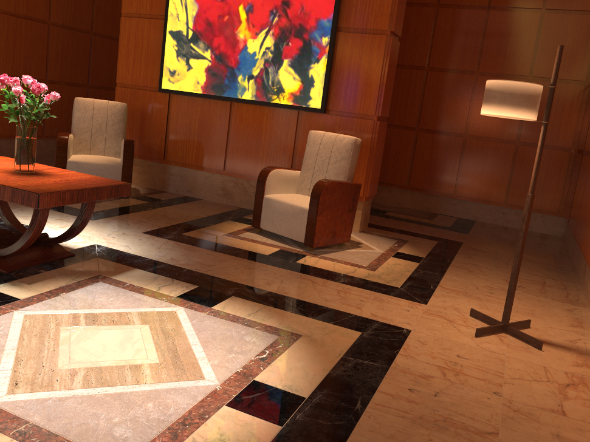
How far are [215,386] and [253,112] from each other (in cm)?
389

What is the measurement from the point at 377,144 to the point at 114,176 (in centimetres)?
268

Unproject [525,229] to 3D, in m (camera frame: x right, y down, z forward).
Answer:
(1.32, 0.05, 3.08)

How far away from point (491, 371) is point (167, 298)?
1.75 m

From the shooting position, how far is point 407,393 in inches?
92.6

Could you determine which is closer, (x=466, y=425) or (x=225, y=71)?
(x=466, y=425)

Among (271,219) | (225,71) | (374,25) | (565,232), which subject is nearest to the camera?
(271,219)

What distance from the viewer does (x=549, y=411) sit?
7.74 ft

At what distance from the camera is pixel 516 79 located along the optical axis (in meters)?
6.58

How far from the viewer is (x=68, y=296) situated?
9.51 feet

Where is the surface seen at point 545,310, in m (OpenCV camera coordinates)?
(1.72, 0.61, 3.73)

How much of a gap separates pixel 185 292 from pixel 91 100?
11.2ft

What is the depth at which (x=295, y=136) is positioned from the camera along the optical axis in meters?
5.50

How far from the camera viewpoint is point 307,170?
493cm

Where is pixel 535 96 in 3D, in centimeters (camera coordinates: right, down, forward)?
(130, -67, 287)

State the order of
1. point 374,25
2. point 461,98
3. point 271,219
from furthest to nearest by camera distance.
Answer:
point 461,98, point 374,25, point 271,219

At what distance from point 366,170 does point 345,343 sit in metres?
2.76

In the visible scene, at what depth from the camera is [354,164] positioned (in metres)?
4.71

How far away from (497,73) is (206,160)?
3788 millimetres

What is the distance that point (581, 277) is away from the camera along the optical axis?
4.58 metres

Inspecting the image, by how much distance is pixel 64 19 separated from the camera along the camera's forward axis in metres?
7.58

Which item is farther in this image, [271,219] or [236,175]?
[236,175]

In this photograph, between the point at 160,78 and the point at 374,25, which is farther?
the point at 160,78
